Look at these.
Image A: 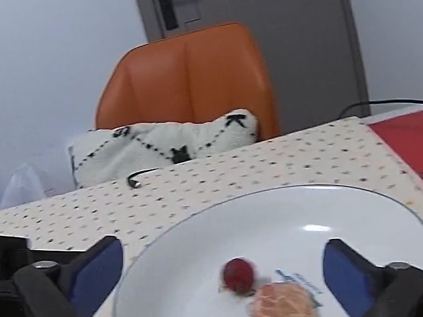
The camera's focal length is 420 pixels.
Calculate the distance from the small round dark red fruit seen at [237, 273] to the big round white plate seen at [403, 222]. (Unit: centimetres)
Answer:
Looks like 12.0 cm.
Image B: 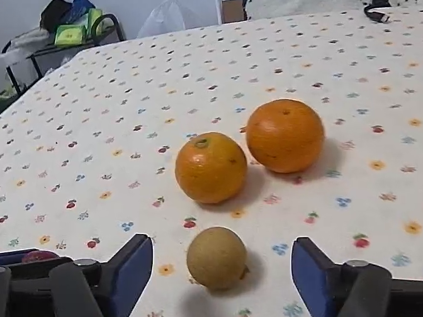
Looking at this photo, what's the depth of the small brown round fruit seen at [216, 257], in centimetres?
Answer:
Somewhere near 17.1 cm.
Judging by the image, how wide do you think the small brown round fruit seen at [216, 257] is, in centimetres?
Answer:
My estimate is 2.7 cm.
